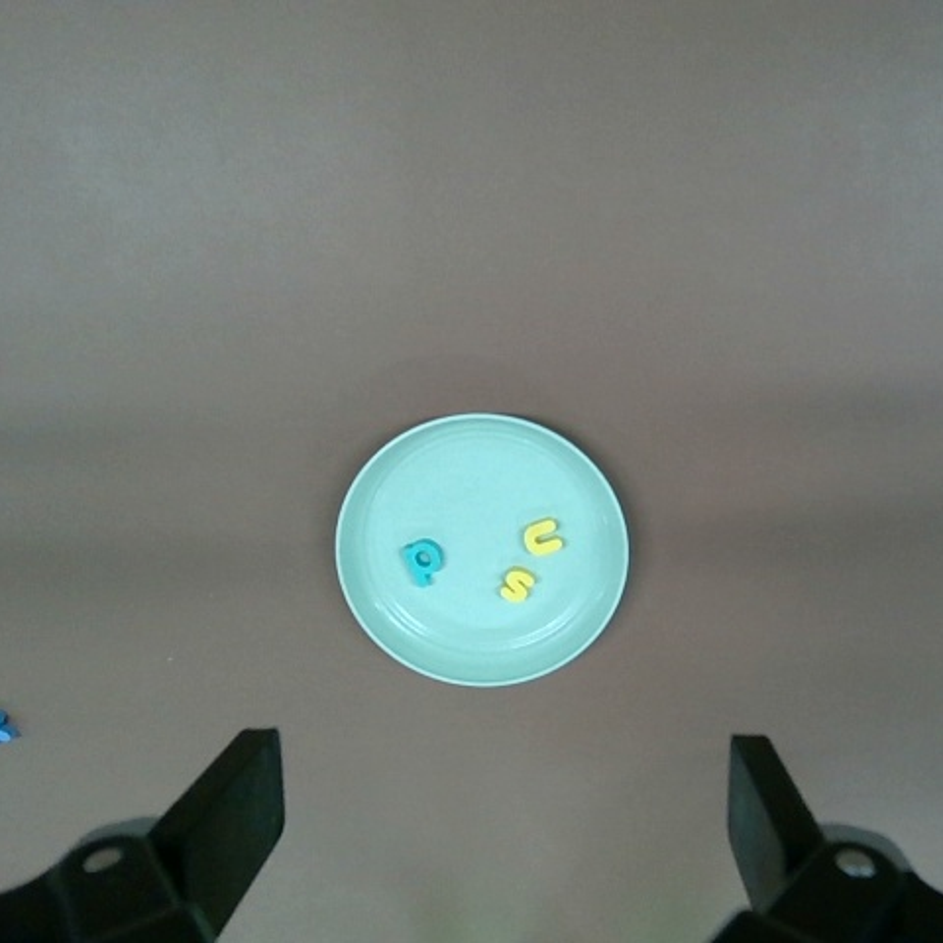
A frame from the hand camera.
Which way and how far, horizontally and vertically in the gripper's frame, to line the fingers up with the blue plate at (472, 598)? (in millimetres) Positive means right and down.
(-50, 72)

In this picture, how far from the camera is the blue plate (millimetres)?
545

